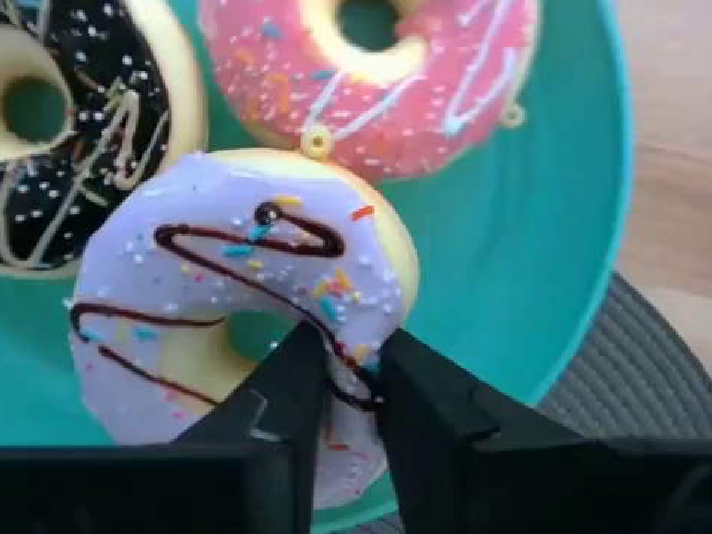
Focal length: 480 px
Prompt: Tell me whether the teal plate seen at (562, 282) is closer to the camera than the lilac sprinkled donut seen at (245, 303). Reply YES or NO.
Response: NO.

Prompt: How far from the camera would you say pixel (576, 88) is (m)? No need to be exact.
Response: 0.15

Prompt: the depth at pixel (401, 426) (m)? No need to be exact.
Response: 0.08

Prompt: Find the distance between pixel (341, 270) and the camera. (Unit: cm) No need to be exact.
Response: 9

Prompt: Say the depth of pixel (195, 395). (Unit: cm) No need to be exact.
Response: 10

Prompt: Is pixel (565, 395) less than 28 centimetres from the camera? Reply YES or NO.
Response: YES.

